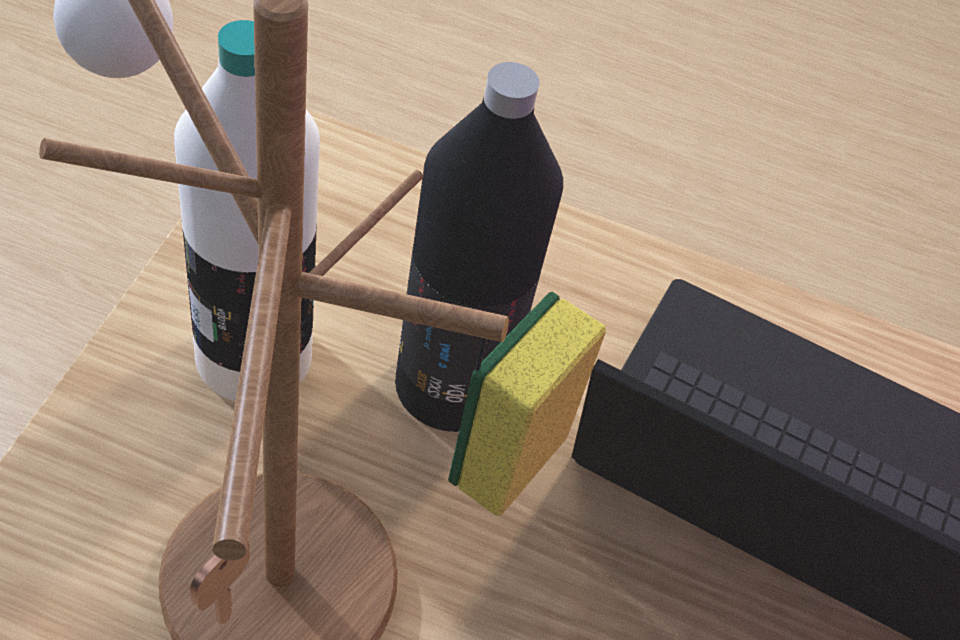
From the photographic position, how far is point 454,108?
2.296 m

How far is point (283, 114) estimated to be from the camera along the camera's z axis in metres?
0.463

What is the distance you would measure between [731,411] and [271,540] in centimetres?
38.1

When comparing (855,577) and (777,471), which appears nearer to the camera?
(777,471)

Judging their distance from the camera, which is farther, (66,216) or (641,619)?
(66,216)

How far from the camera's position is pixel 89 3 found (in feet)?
1.872

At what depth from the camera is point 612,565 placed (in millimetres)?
858

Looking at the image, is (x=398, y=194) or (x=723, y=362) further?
(x=723, y=362)

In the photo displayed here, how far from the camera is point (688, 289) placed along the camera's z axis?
1008 mm

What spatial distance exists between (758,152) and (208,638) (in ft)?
5.890

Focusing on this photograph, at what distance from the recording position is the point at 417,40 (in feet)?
7.871

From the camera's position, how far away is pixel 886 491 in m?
0.912

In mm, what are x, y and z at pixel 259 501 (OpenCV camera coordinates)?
(-153, 126, 837)

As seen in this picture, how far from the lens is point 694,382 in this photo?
94.9 cm

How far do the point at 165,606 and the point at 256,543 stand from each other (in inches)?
2.83

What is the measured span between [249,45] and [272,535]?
29.5 centimetres

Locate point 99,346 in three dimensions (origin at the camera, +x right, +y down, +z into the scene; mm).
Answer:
(-288, 20, 912)

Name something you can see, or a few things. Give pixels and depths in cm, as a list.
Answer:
- key (217, 585): 39.6 cm
- laptop (772, 485): 73.9 cm
